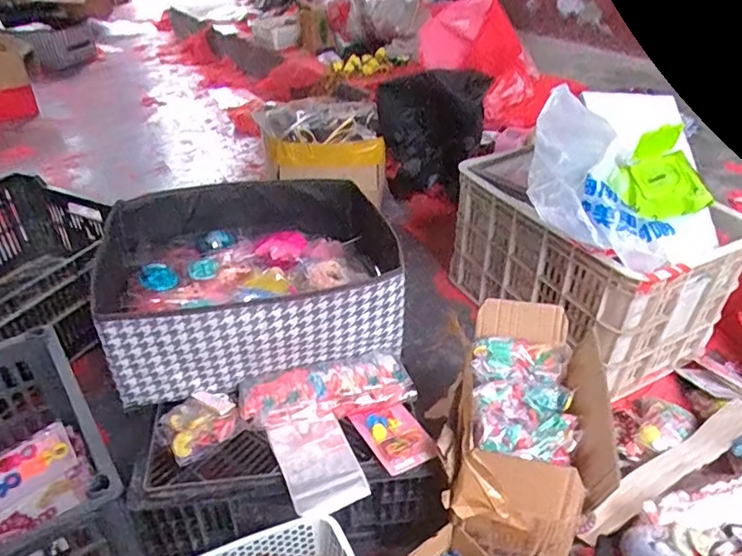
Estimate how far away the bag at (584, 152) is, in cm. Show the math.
Edges: (550, 94), (653, 271)
Real span: about 33.4 cm
Span in the image = sqrt((653 - 550)^2 + (271 - 94)^2) = 205 px
Focal length: about 550 px
Distance from the camera = focal length * real span / span in the image = 550 * 33.4 / 205 = 89.6 cm
